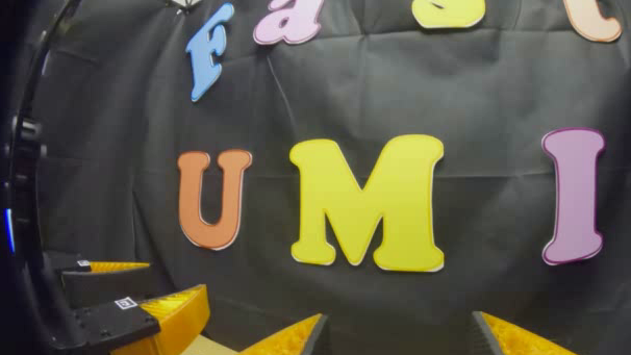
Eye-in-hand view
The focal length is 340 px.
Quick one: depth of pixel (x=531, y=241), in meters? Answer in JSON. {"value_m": 0.577}
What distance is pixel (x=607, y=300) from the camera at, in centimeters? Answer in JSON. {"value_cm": 49.2}
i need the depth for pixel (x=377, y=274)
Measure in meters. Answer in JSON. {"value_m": 0.715}
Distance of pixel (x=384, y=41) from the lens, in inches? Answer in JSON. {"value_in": 29.7}
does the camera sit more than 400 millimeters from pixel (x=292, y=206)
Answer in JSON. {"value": true}
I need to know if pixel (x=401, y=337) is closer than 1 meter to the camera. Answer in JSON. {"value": true}
